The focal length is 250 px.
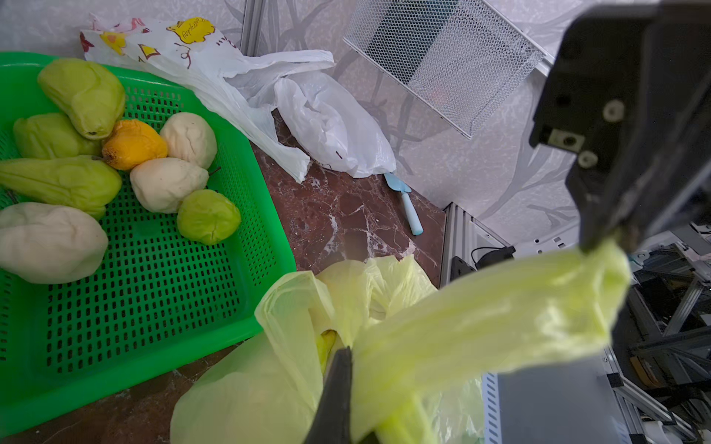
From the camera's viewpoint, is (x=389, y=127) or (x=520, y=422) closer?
(x=520, y=422)

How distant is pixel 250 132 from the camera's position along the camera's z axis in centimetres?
35.8

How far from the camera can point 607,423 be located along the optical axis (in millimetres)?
535

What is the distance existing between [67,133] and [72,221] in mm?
117

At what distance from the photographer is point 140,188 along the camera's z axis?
30.3cm

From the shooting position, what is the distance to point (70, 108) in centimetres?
27.8

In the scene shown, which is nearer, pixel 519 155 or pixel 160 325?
pixel 160 325

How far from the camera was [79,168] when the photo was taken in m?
0.27

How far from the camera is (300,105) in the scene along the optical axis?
0.55 meters

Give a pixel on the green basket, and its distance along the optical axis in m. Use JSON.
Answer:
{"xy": [135, 345], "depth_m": 0.267}

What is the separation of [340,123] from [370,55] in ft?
0.47

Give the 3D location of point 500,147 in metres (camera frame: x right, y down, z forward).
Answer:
(0.379, -0.179, 0.645)

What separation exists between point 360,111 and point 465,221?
1.402ft

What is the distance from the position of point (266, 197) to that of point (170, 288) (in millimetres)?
154

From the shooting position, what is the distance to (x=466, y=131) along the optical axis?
55.4cm

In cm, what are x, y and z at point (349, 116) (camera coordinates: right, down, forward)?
(-1.0, -22.9, 58.5)

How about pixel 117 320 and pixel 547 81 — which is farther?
pixel 117 320

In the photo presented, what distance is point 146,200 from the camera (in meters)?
0.31
